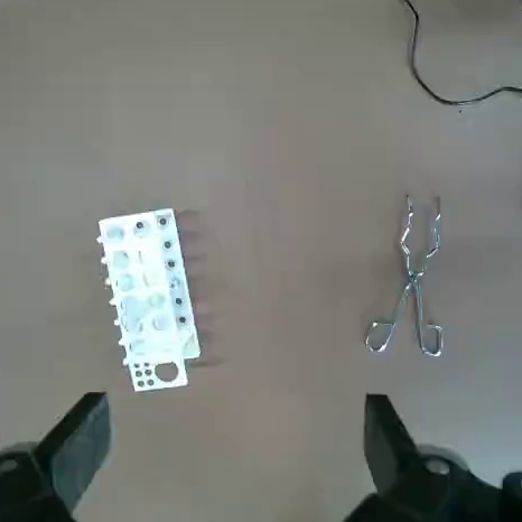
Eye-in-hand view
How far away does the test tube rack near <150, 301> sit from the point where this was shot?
53.9 centimetres.
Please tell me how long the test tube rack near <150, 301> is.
About 22.1 centimetres, I think.
